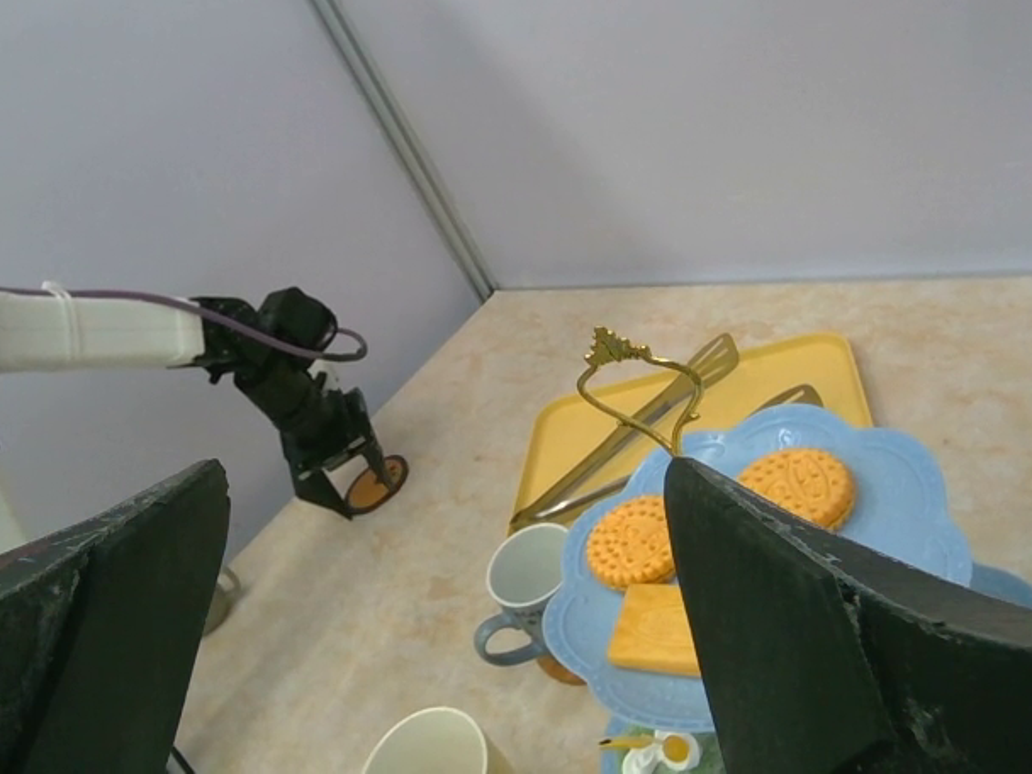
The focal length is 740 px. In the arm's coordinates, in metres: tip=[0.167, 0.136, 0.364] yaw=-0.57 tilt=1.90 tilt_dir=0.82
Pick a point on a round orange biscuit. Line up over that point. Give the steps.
Round orange biscuit: at (802, 477)
Where the gripper would land: below the picture
Error right in the picture ≈ 0.085 m
Error up in the picture ≈ 0.110 m
Picture right, in the arm's axes = (cos(yaw), sin(yaw)) = (cos(-0.57), sin(-0.57)) = (0.842, -0.540)
Picture up, in the arm's axes = (-sin(yaw), cos(yaw)) = (0.540, 0.842)
Move = error right × picture right + error up × picture up = 0.085 × (0.842, -0.540) + 0.110 × (0.540, 0.842) = (0.131, 0.047) m
Target = tip + move = (0.167, 0.136) + (0.131, 0.047) = (0.298, 0.183) m
Distance to move = √(0.131² + 0.047²) = 0.139 m
Lined up to begin with (within 0.02 m)? 0.139 ≥ 0.02, so no
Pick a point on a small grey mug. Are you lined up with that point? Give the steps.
Small grey mug: at (521, 574)
Where the gripper would land: below the picture
Error right in the picture ≈ -0.085 m
Error up in the picture ≈ 0.265 m
Picture right, in the arm's axes = (cos(yaw), sin(yaw)) = (cos(-0.57), sin(-0.57)) = (0.842, -0.540)
Picture up, in the arm's axes = (-sin(yaw), cos(yaw)) = (0.540, 0.842)
Move = error right × picture right + error up × picture up = -0.085 × (0.842, -0.540) + 0.265 × (0.540, 0.842) = (0.072, 0.269) m
Target = tip + move = (0.167, 0.136) + (0.072, 0.269) = (0.239, 0.405) m
Distance to move = √(0.072² + 0.269²) = 0.278 m
Lined up (within 0.02 m)? 0.278 ≥ 0.02, so no
